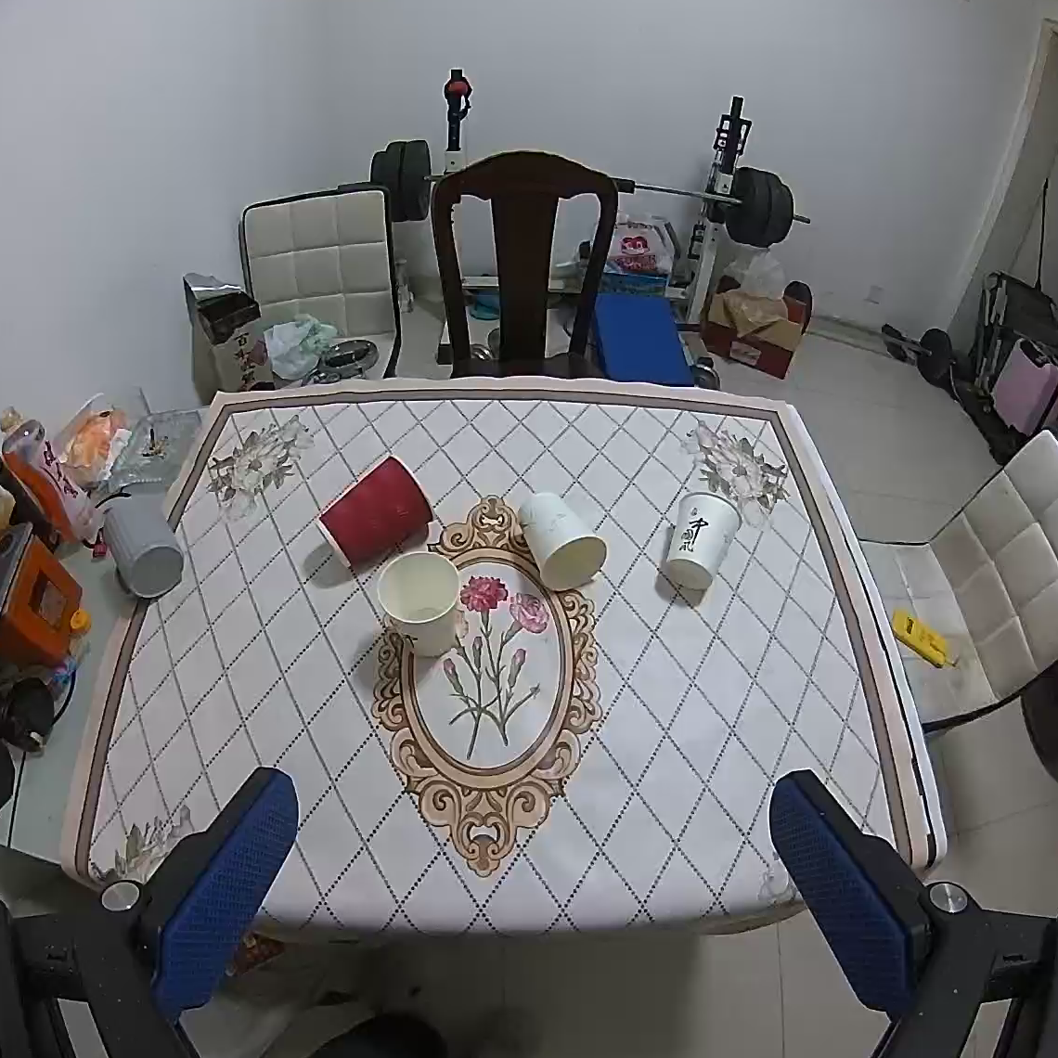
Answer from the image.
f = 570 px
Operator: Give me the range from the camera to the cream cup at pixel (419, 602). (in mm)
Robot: 503 millimetres, roughly.
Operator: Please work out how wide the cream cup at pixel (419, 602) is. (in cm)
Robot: Close to 7.4 centimetres.
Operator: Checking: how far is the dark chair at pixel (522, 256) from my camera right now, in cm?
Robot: It's 115.6 centimetres away.
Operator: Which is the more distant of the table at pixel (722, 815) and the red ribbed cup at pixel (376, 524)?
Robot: The red ribbed cup, by depth.
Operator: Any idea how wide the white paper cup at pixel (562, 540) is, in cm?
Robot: About 6.4 centimetres, judging by the image.
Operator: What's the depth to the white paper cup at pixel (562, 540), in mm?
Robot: Roughly 550 millimetres from the viewpoint.
